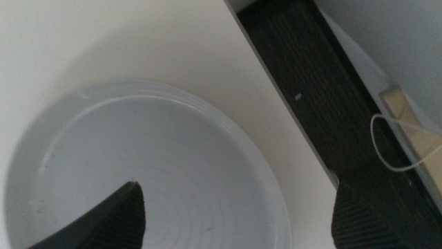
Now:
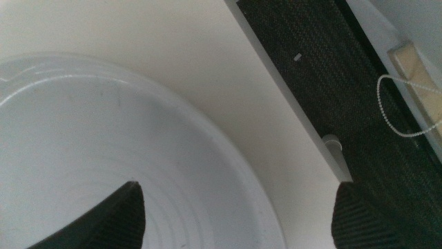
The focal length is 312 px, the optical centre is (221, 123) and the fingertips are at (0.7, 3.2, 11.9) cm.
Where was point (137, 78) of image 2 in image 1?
[190, 98]
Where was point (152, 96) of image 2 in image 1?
[198, 112]
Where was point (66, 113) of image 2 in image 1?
[130, 122]
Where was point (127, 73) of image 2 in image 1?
[183, 94]
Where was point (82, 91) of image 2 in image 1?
[145, 107]
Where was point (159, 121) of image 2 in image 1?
[200, 131]
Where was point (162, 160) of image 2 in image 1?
[199, 160]
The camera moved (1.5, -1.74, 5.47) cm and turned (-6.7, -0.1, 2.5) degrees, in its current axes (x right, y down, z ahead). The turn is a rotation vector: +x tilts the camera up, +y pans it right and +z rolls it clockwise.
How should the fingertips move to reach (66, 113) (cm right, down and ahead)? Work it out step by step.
Same point in image 1: (130, 122)
Lens distortion: small
Without the rotation = (130, 122) rotated by (6.7, 0.1, -2.5) degrees = (129, 89)
Parallax in x = 129 - 66 = 63 px
Pixels from centre = 129 - 221 = -92 px
Depth = (focal length · move right - pixels from centre · move ahead) / parallax = (312 · 1.5 - (-92) · 5.47) / 63 = (468 - (-503.24)) / 63 = 971.24 / 63 = 15.4 cm
Right of the camera = (x - centre x) · depth / focal length = (66 - 221) · 15.4 / 312 = -7.7 cm
Down from the camera = (y - centre y) · depth / focal length = (113 - 123) · 15.4 / 312 = -0.5 cm
Offset = (right, down, depth) - fingertips = (-7.7, -0.5, 15.4) - (0.7, 3.2, 11.9) = (-8.4, -3.7, 3.5) cm
Is that point where the fingertips would close? no
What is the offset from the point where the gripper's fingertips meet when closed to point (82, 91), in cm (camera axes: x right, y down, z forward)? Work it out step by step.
Same point in image 1: (145, 107)
Lens distortion: small
Without the rotation = (145, 107) rotated by (6.7, 0.1, -2.5) degrees = (143, 73)
Parallax in x = 143 - 82 = 61 px
Pixels from centre = 143 - 221 = -78 px
Depth = (focal length · move right - pixels from centre · move ahead) / parallax = (312 · 1.5 - (-78) · 5.47) / 61 = (468 - (-426.66)) / 61 = 894.66 / 61 = 14.7 cm
Right of the camera = (x - centre x) · depth / focal length = (82 - 221) · 14.7 / 312 = -6.5 cm
Down from the camera = (y - centre y) · depth / focal length = (91 - 123) · 14.7 / 312 = -1.5 cm
Offset = (right, down, depth) - fingertips = (-6.5, -1.5, 14.7) - (0.7, 3.2, 11.9) = (-7.2, -4.7, 2.8) cm
Is that point where the fingertips would close? no
